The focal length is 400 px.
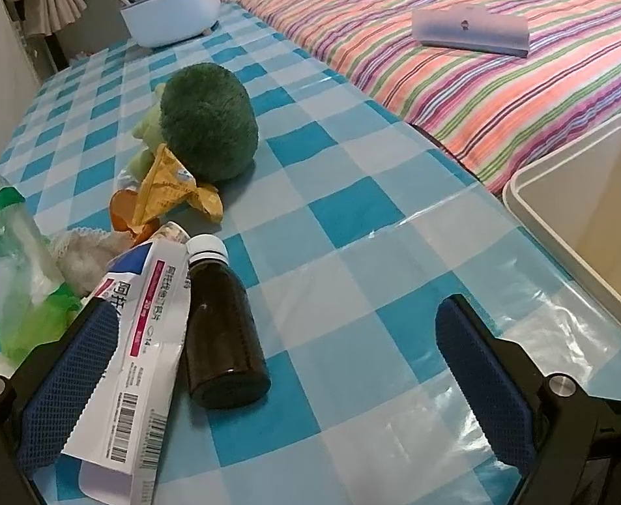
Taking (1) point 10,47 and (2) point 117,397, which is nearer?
(2) point 117,397

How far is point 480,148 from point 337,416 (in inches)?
10.94

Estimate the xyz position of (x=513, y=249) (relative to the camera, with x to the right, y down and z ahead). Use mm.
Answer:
(133, 2, 241)

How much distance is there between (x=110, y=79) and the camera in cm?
66.2

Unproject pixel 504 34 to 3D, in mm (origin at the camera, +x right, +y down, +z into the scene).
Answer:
(238, -245, 384)

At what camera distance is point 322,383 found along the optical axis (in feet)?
0.70

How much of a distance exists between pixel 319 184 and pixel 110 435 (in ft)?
0.79

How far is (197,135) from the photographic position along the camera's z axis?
11.10 inches

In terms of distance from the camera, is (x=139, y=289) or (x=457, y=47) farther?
(x=457, y=47)

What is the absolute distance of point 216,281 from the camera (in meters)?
0.23

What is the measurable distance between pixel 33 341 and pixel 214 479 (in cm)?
11.6

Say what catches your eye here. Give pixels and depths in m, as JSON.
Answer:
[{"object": "brown medicine bottle", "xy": [224, 326], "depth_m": 0.205}, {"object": "crumpled yellow wrapper", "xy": [172, 189], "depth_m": 0.285}, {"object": "green plush broccoli", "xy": [208, 121], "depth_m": 0.279}, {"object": "white tub", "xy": [172, 17], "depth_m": 0.648}, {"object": "desk", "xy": [338, 235], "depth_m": 0.283}]

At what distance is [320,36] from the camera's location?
0.59m

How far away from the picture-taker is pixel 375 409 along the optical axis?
0.647 ft

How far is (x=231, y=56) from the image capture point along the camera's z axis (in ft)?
1.91

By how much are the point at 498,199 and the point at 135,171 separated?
31.6 centimetres

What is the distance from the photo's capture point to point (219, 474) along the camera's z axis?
18.5 centimetres

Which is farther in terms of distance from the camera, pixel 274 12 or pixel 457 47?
pixel 274 12
